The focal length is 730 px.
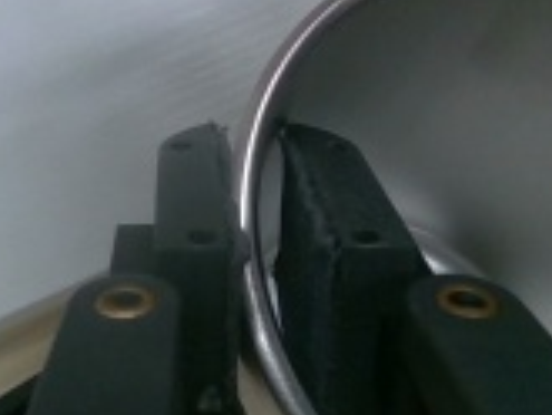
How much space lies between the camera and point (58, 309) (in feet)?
0.661

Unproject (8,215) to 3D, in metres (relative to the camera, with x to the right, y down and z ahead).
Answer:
(-0.075, 0.002, 0.197)

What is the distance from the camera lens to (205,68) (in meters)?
0.225

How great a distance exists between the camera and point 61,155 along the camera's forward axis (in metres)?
0.206

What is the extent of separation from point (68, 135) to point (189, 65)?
0.044 meters

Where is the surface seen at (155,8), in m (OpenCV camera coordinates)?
(-0.040, -0.066, 0.233)

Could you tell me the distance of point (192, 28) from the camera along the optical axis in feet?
0.758

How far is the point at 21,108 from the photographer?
211 millimetres

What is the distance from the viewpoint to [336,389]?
0.247 ft

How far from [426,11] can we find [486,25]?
11 mm

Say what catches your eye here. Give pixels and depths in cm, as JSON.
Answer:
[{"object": "white shelf panel", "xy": [25, 55], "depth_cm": 21.9}]

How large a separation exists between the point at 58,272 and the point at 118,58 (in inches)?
2.84

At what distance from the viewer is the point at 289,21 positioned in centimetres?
23.6

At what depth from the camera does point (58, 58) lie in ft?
0.722
